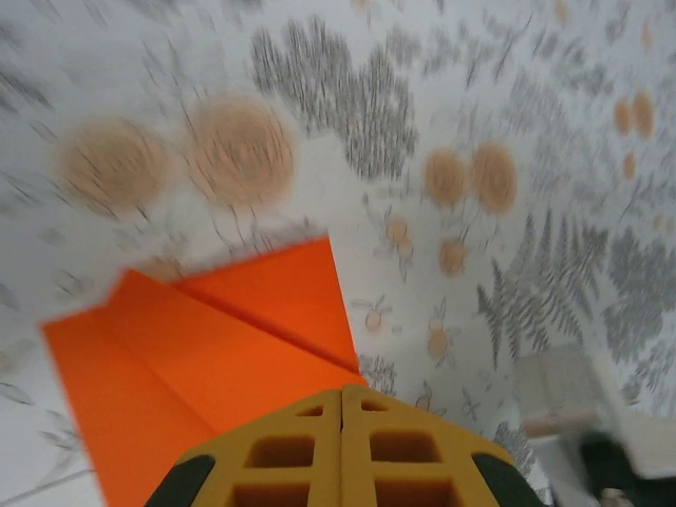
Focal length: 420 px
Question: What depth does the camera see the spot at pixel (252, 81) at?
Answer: Approximately 15.3 cm.

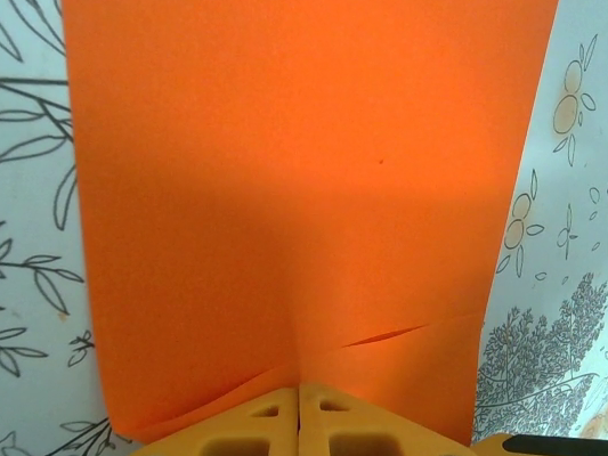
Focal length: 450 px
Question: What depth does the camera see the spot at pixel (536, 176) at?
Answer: Approximately 13.0 cm.

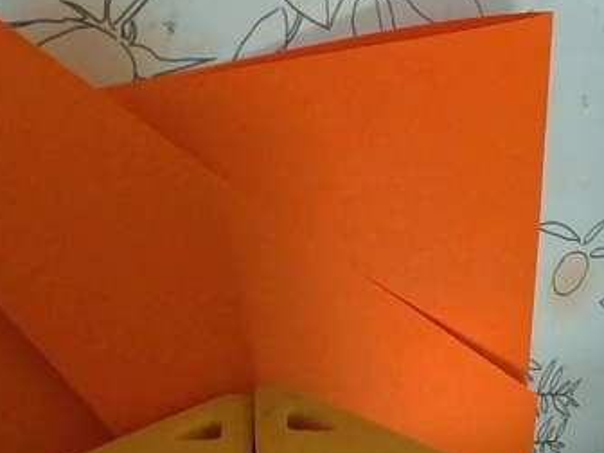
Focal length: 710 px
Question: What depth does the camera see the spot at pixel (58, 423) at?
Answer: Approximately 8.1 cm.

